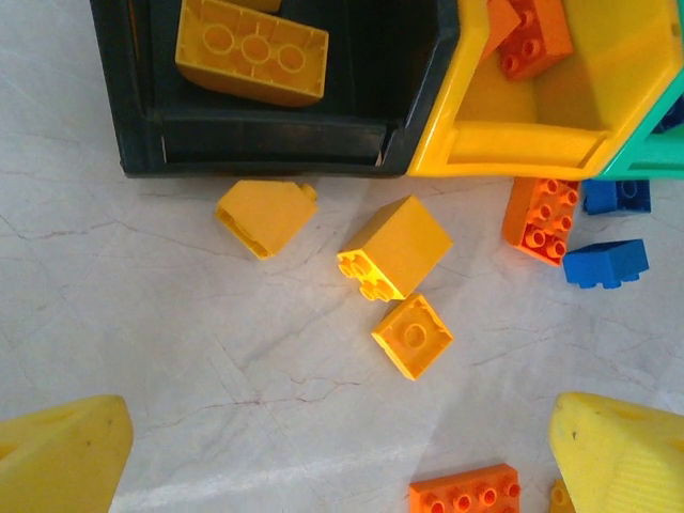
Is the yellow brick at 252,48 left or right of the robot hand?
left
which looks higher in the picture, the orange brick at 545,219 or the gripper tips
the orange brick at 545,219
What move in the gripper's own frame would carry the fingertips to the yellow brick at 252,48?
left 0.037m; up 0.075m; forward 0.137m
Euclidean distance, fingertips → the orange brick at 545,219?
0.189m
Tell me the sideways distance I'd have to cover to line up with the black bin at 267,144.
left 0.028m
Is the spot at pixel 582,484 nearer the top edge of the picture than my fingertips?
no
